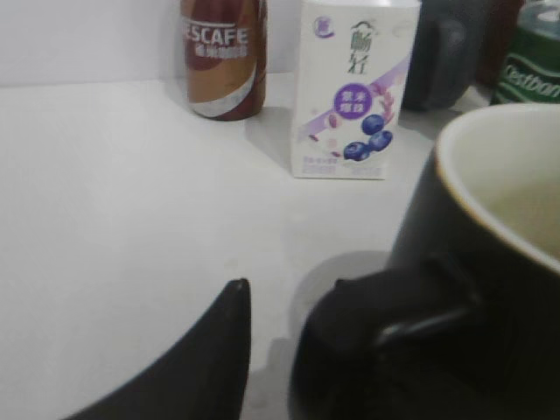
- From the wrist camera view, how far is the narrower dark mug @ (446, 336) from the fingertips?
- 5.1 centimeters
